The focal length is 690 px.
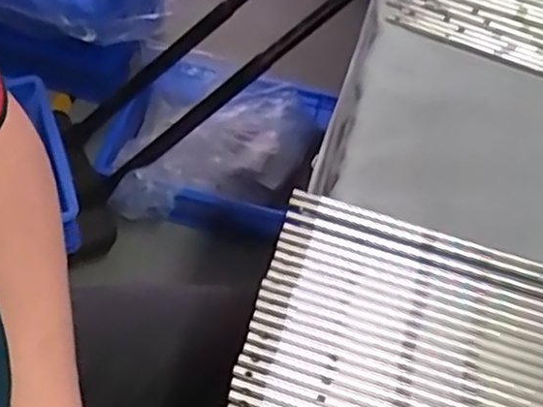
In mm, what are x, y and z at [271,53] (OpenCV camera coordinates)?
(-1, -220, 1004)

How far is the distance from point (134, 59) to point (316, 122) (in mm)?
351

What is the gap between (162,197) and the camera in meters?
1.12

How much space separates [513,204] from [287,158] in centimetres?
81.1

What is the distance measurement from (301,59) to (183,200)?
323mm

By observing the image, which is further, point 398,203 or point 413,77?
point 413,77

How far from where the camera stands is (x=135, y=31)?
114.4cm

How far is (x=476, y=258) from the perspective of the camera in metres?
0.38

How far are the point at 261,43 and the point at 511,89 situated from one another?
95.3 centimetres

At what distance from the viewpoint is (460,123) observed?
0.44 m

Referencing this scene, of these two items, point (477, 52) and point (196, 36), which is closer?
point (477, 52)

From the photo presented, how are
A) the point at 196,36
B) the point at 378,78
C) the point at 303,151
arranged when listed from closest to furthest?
the point at 378,78 < the point at 196,36 < the point at 303,151

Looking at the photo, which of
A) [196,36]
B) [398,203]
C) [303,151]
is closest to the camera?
[398,203]

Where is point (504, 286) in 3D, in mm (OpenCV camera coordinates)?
(121, 43, 381)

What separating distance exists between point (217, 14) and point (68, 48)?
32.0 cm

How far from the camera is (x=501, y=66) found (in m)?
0.47

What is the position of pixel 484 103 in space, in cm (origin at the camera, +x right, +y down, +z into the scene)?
(13.2, -6.3, 44.5)

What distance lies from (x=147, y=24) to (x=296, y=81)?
0.28 m

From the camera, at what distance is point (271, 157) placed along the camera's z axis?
3.876ft

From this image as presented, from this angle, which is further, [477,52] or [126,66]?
[126,66]

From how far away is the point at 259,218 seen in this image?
1.15m

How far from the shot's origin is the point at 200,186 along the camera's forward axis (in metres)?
1.15

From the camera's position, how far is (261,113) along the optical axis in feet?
3.96
